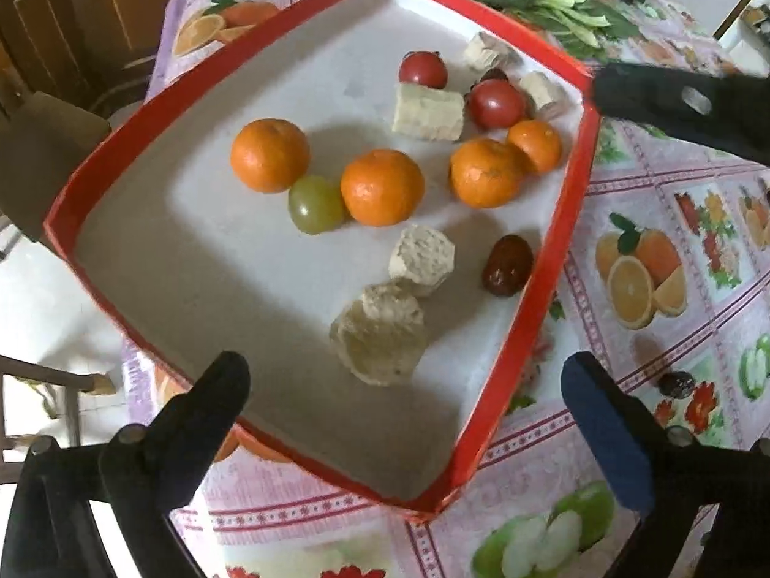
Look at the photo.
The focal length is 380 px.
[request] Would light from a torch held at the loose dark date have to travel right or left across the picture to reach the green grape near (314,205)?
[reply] Left
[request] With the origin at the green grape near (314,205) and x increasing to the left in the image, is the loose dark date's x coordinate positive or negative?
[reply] Negative
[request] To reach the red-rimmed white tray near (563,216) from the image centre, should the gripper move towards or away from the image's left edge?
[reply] Away from
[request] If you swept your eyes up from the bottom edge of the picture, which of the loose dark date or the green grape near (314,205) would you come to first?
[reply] The loose dark date
